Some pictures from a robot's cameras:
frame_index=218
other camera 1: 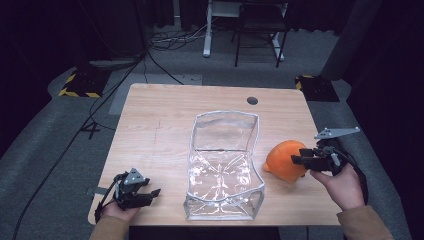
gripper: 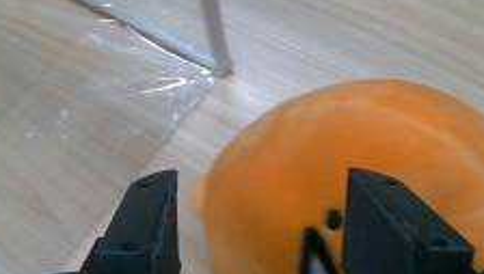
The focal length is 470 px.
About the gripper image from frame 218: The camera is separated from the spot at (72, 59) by 32.3 cm.
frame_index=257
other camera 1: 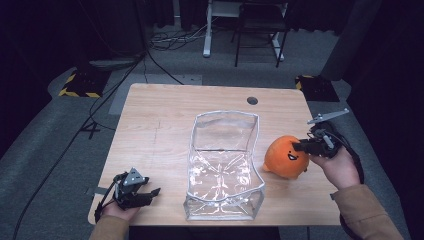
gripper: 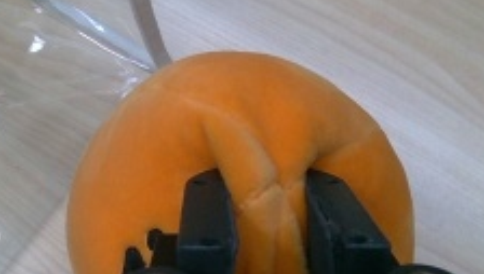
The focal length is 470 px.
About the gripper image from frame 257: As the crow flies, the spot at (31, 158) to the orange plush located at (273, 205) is 22.9 cm.
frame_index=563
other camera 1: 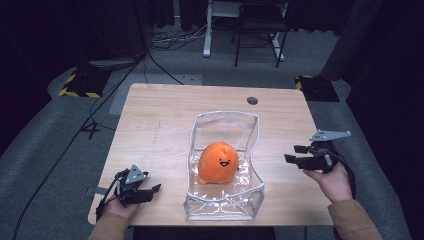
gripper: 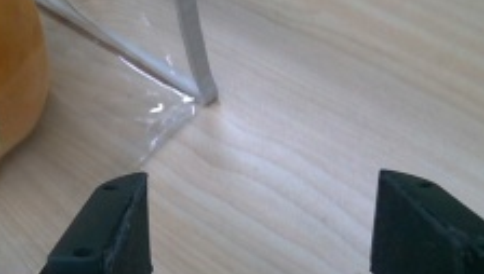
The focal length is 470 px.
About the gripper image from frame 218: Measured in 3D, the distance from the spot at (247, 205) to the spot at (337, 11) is 21.0 cm.
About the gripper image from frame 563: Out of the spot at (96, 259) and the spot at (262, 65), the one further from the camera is the spot at (262, 65).
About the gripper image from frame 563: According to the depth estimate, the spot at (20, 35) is 21.5 cm from the camera.
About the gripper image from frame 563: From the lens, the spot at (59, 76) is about 29.5 cm away.
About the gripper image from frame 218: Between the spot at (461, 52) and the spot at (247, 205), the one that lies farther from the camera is the spot at (461, 52).
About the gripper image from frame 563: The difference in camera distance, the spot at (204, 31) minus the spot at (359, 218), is 7.5 cm.
